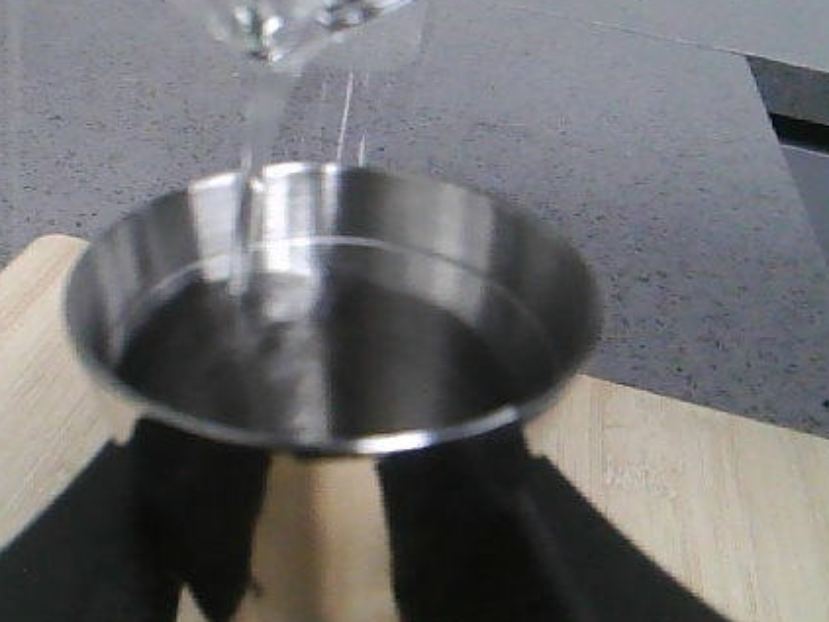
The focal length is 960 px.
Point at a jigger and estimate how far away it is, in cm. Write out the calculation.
Location: (410, 316)
Endpoints: (188, 586), (402, 175)
Size in pixels = sqrt((402 - 188)^2 + (586 - 175)^2) = 463 px
Real size: about 4.6 cm
Depth = focal length * real size / size in pixels = 960 * 4.6 / 463 = 9.5 cm
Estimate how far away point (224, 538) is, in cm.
7.7
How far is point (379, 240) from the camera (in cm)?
10.6
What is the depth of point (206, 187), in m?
0.10
